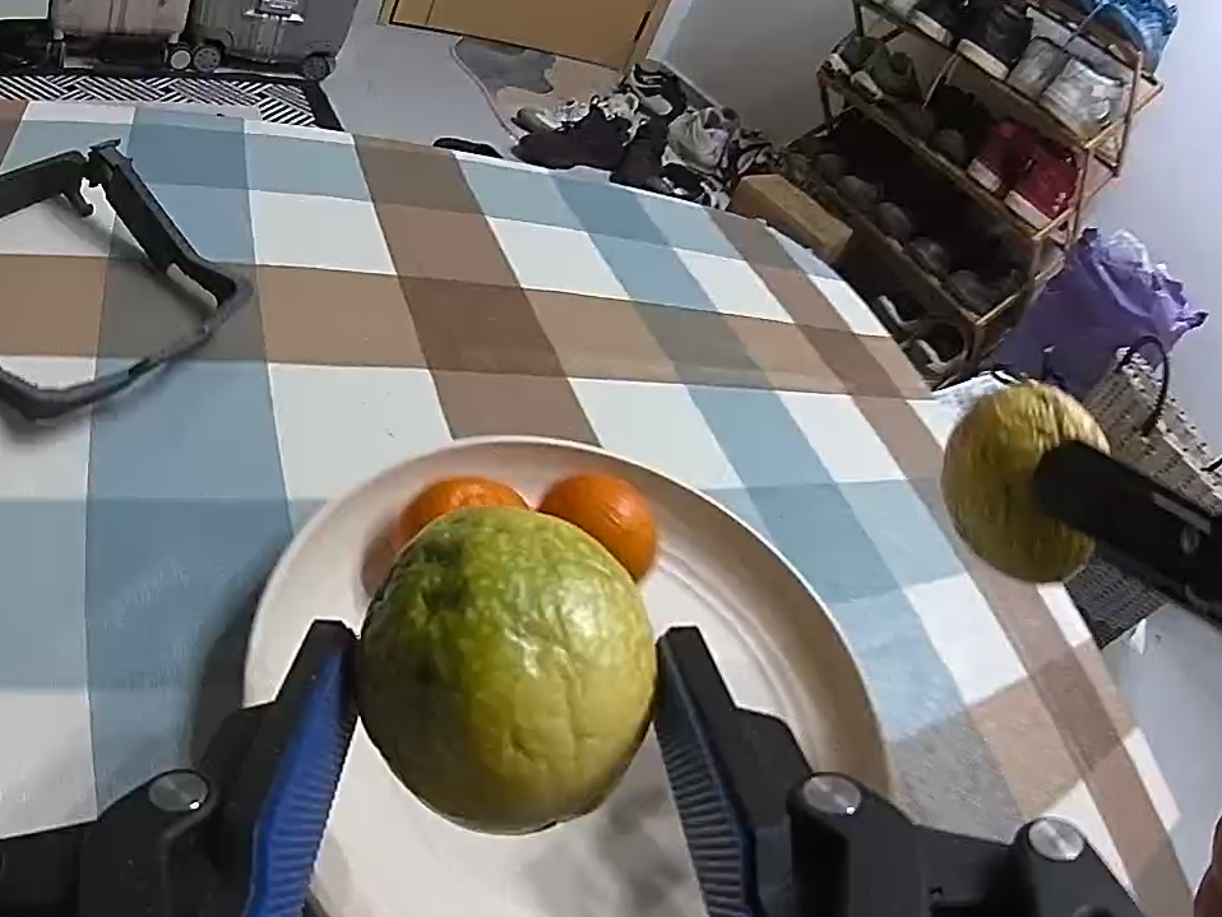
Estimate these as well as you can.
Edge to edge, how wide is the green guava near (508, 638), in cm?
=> 4.3 cm.
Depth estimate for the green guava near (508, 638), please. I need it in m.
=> 0.100 m.
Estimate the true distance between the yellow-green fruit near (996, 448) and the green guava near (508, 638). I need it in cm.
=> 13.3 cm.
